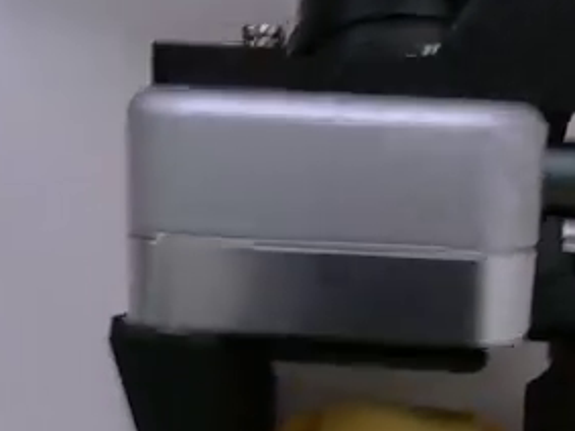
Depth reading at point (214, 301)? 8 centimeters.
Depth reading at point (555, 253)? 13 centimeters.
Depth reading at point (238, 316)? 9 centimeters.
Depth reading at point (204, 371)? 14 centimeters.
